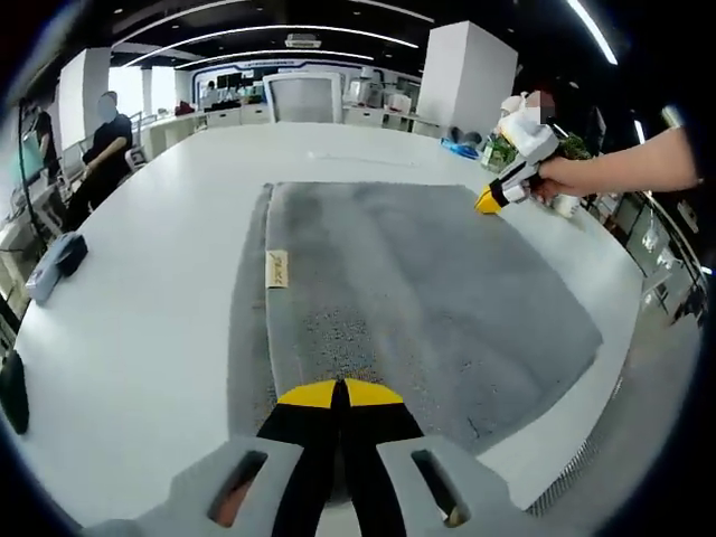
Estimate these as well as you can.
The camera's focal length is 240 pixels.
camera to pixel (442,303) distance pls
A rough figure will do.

7 in.

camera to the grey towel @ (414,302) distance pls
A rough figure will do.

7 in.

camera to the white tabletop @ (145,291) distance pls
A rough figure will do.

6 in.

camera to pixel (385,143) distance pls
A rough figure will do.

26 in.

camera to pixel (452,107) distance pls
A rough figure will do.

96 in.

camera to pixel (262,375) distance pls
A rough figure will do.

5 in.

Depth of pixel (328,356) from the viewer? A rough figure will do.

5 in.

